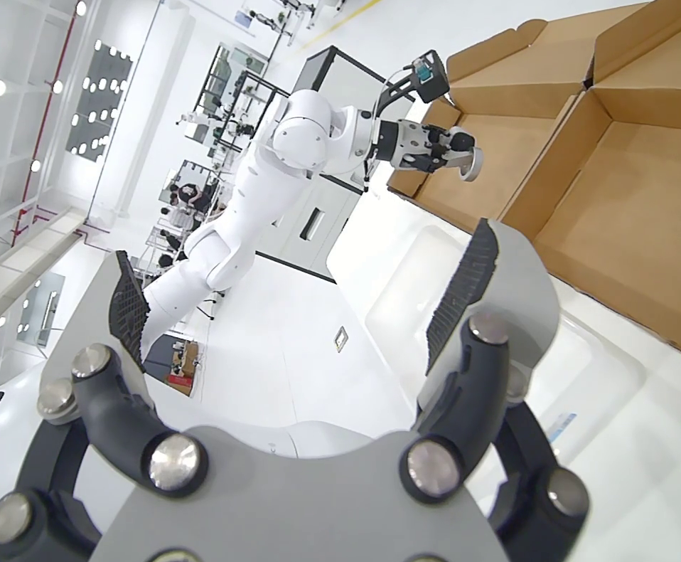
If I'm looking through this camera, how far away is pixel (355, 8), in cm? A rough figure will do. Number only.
451
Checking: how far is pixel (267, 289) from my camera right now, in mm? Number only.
4311
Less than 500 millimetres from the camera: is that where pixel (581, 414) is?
yep
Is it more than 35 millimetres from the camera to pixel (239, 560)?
yep
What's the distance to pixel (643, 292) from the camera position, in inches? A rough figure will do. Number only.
14
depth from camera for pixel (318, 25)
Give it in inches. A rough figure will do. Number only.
193
